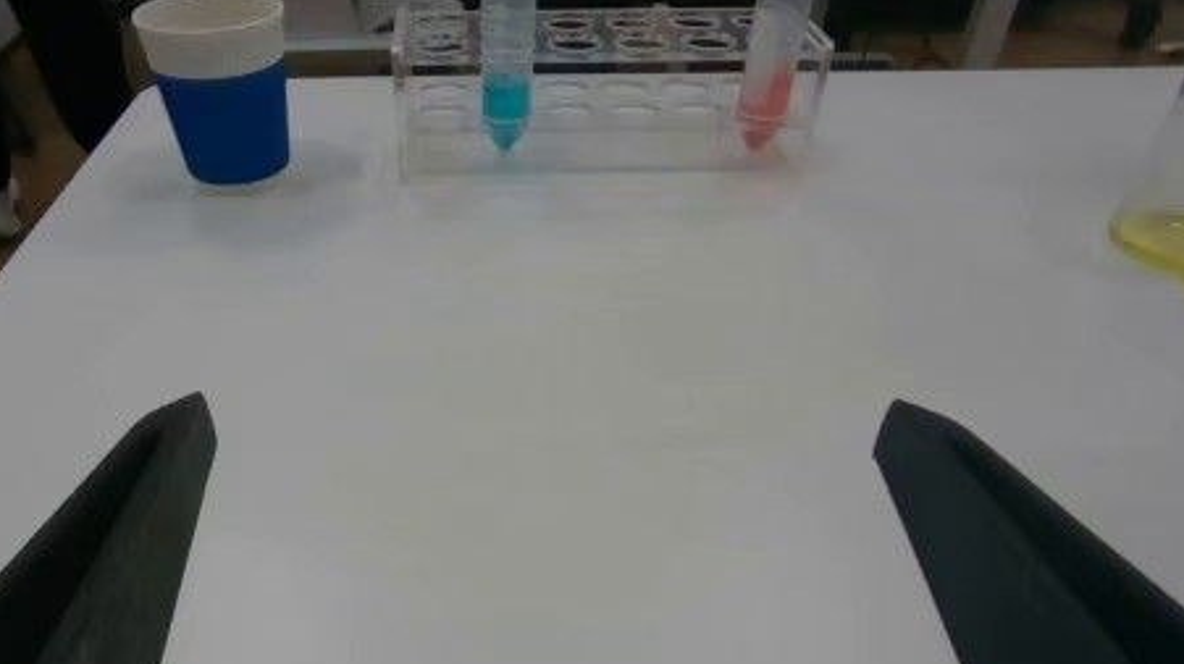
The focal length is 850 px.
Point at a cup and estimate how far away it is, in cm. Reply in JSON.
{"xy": [211, 32], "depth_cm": 40.8}
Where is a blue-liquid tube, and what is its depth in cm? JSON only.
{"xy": [507, 119], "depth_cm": 47.6}
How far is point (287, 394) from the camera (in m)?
0.352
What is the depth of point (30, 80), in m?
2.695
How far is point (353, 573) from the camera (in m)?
0.285
